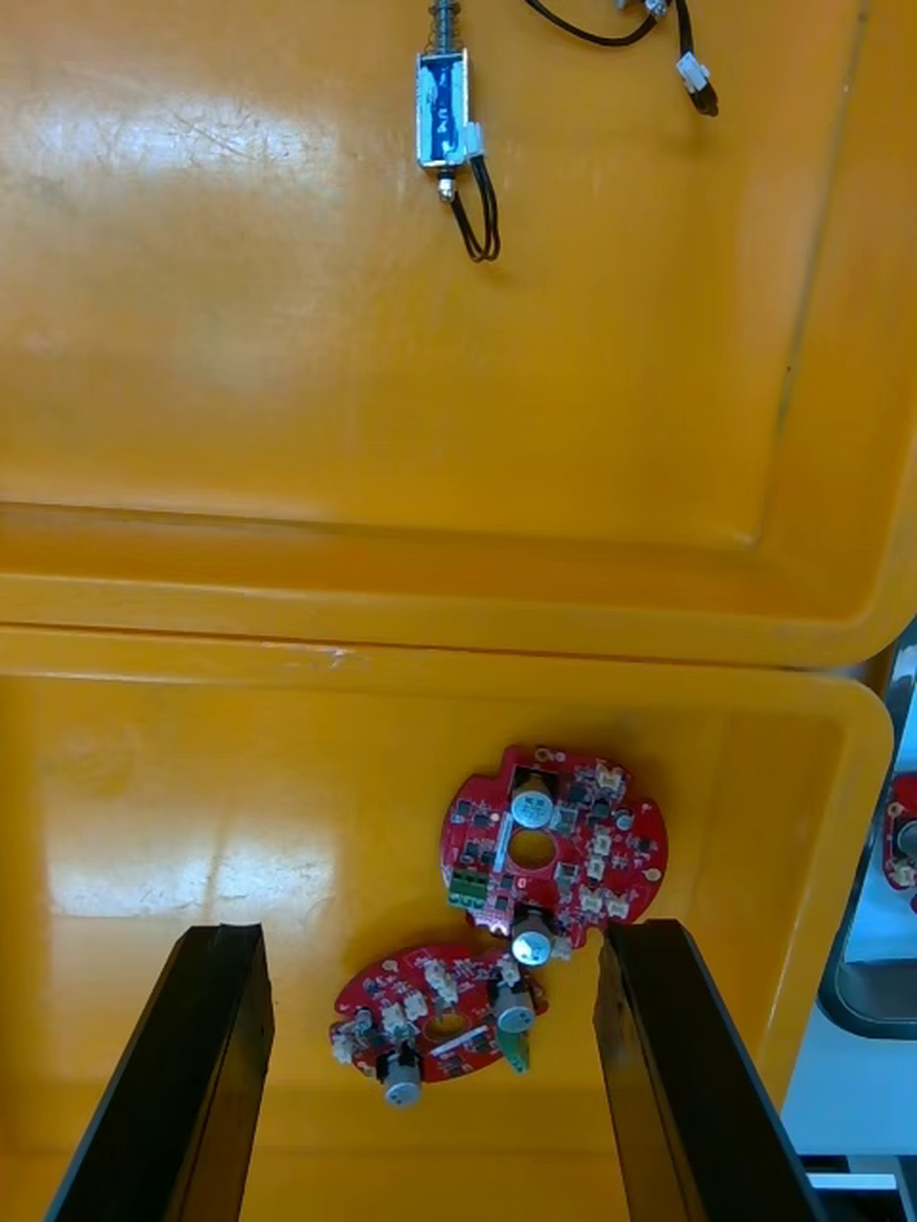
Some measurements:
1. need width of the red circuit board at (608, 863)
9.0 centimeters.
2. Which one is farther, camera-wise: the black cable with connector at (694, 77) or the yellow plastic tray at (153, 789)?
The yellow plastic tray.
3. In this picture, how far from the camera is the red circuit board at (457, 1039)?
32.6 centimeters.
